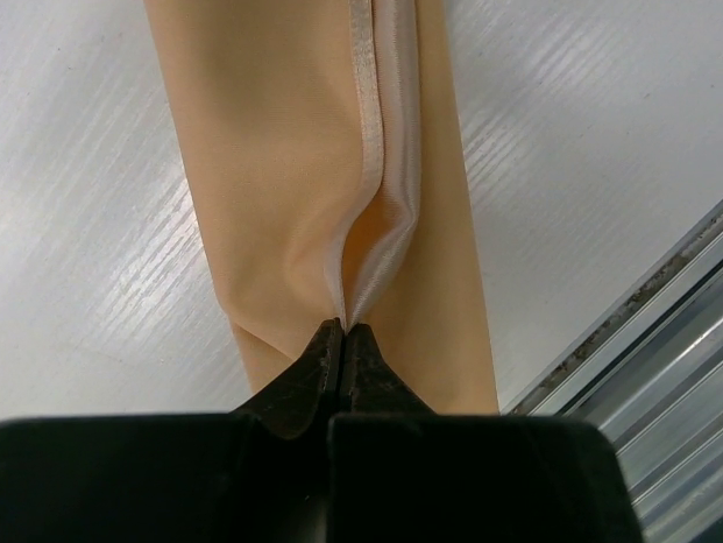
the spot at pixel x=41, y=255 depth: 6.6 in
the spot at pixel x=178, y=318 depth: 7.0 in
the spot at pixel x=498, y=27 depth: 5.9 in
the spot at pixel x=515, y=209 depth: 6.7 in
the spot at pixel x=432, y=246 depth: 6.4 in
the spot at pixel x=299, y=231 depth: 6.2 in
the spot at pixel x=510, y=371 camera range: 7.5 in
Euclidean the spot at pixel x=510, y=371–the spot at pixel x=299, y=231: 4.2 in
